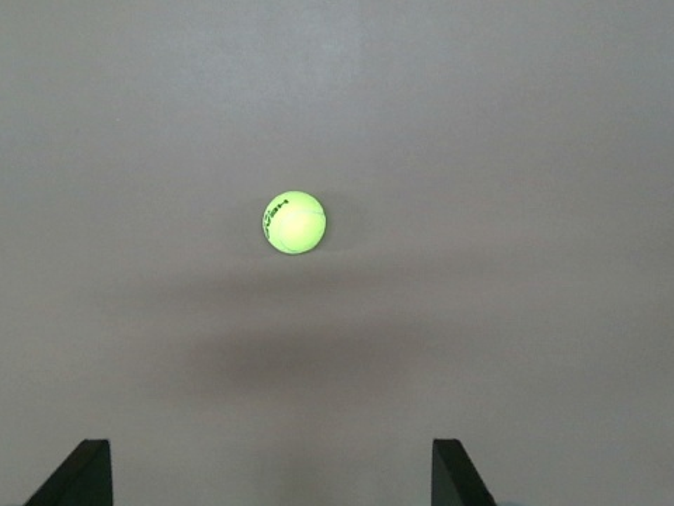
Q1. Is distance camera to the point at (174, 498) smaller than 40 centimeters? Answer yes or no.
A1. No.

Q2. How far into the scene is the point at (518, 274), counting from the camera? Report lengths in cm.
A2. 62 centimeters.

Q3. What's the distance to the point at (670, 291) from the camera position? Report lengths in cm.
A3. 64 centimeters.

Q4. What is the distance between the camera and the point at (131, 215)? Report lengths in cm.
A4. 59 centimeters.

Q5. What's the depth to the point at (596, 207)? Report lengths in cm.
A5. 61 centimeters.

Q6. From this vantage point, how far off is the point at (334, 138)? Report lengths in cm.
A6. 58 centimeters.

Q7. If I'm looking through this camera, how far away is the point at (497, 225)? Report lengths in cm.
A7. 61 centimeters.

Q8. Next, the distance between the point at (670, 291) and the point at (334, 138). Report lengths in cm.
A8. 42 centimeters.

